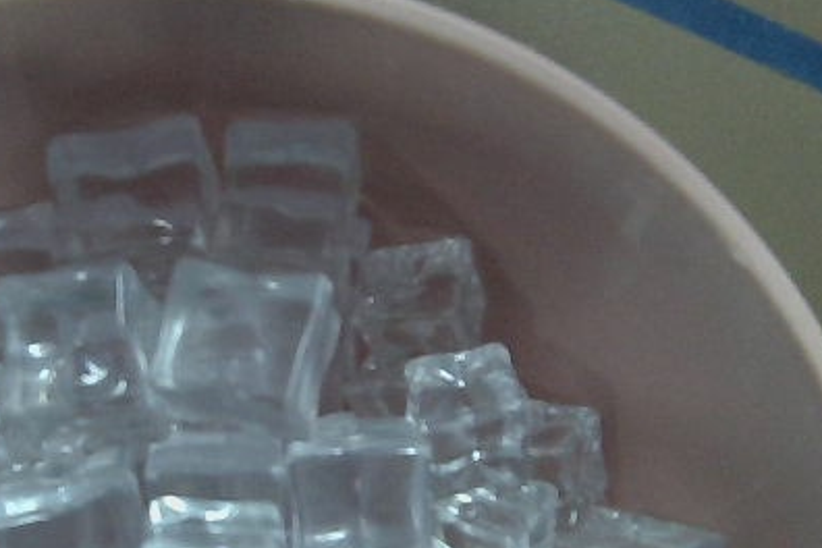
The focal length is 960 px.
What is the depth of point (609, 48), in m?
0.21
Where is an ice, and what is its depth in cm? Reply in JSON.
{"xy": [245, 345], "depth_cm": 14.4}
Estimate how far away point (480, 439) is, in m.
0.16
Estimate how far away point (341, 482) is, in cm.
15.2
